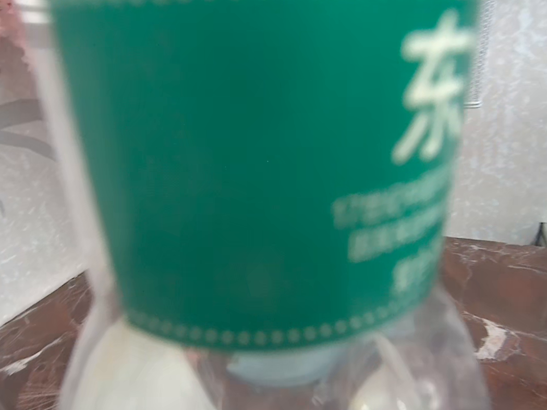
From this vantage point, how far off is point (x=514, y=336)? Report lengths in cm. 37.9 cm
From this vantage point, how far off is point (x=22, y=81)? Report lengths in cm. 56.2 cm
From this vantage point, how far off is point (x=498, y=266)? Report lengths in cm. 49.1 cm
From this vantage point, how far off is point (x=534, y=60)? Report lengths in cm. 50.4 cm
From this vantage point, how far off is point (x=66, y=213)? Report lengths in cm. 63.1 cm
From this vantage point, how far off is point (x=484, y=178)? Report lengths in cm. 58.9 cm
